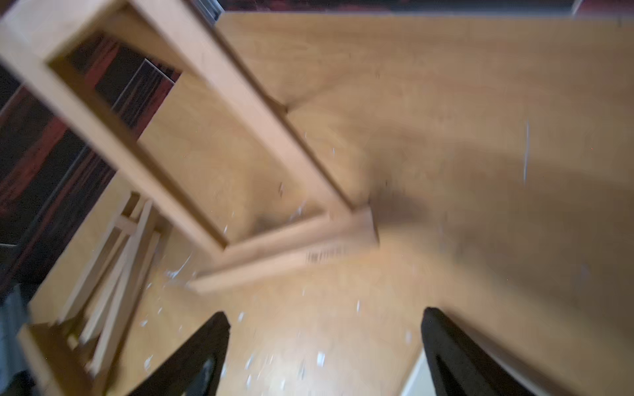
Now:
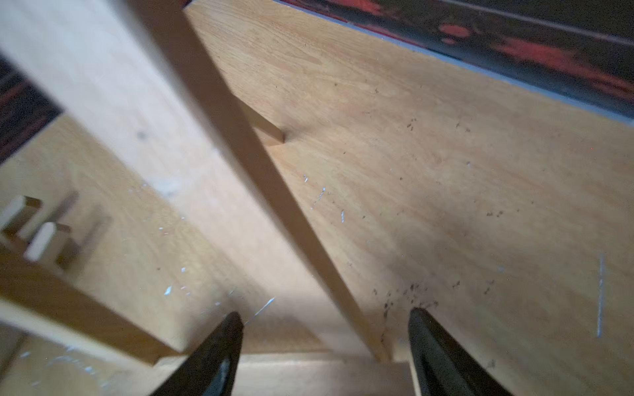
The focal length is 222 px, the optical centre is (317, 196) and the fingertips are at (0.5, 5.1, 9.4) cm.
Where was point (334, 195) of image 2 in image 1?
[326, 139]
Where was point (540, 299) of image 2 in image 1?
[480, 166]
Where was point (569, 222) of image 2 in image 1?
[501, 107]
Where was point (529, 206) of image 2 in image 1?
[470, 104]
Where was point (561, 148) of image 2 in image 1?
[497, 53]
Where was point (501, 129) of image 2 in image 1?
[448, 53]
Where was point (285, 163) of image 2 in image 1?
[289, 127]
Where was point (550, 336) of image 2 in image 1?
[488, 189]
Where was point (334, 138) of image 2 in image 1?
[322, 99]
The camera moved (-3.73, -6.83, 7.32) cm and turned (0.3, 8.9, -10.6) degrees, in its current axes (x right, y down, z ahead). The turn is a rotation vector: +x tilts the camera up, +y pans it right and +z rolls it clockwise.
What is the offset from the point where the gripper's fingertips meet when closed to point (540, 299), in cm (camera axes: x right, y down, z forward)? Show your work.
Same point in image 1: (480, 166)
Lens distortion: small
With the camera's turn undone = (480, 166) rotated by (-0.3, -8.9, 10.6) degrees = (434, 195)
Shift in x = 434 − 540 = -106 px
Pixels from centre = 434 − 317 = 117 px
Depth = (focal length × move right − pixels from centre × move ahead) ÷ shift = (222 × (-3.73) − 117 × 7.32) ÷ (-106) = (-828.06 − 856.44) ÷ (-106) = -1684.5 ÷ (-106) = 15.9 cm
Right of the camera ≈ 16.0 cm
Down from the camera ≈ 6.8 cm
Offset = (right, down, depth) − fingertips = (16.0, 6.8, 15.9) − (0.5, 5.1, 9.4) = (15.5, 1.7, 6.5) cm
Would the fingertips close on that exact spot? no
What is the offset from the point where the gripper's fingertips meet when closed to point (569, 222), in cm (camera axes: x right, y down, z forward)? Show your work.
Same point in image 1: (501, 107)
Lens distortion: small
With the camera's turn undone = (501, 107) rotated by (-0.3, -8.9, 10.6) degrees = (460, 146)
Shift in x = 460 − 569 = -109 px
Pixels from centre = 460 − 317 = 143 px
Depth = (focal length × move right − pixels from centre × move ahead) ÷ shift = (222 × (-3.73) − 143 × 7.32) ÷ (-109) = (-828.06 − 1046.76) ÷ (-109) = -1874.82 ÷ (-109) = 17.2 cm
Right of the camera = (x − centre x) × depth ÷ focal length = (569 − 317) × 17.2 ÷ 222 = 19.5 cm
Down from the camera = (y − centre y) × depth ÷ focal length = (222 − 196) × 17.2 ÷ 222 = 2.0 cm
Offset = (right, down, depth) − fingertips = (19.5, 2.0, 17.2) − (0.5, 5.1, 9.4) = (19.0, -3.1, 7.8) cm
Would the fingertips close on that exact spot? no
